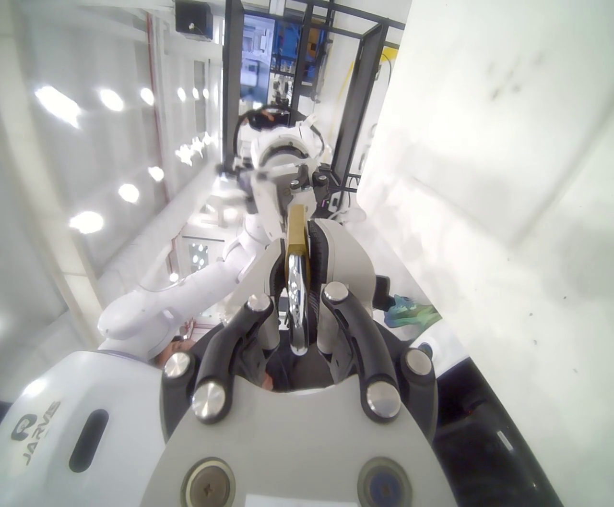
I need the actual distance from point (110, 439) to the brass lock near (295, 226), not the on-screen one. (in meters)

Around 0.364 meters, point to point.

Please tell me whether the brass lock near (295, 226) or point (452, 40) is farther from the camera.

Point (452, 40) sits farther back.

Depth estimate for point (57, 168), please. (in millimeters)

Looks like 3153 millimeters.

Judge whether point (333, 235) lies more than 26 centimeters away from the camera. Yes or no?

no

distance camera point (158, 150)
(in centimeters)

Estimated at 498.4 centimeters.

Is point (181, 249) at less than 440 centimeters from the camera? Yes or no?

no

